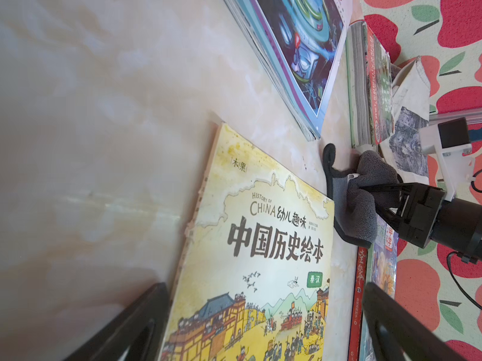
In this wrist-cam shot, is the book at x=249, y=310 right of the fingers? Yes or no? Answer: no
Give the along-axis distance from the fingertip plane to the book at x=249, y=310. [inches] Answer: 0.9
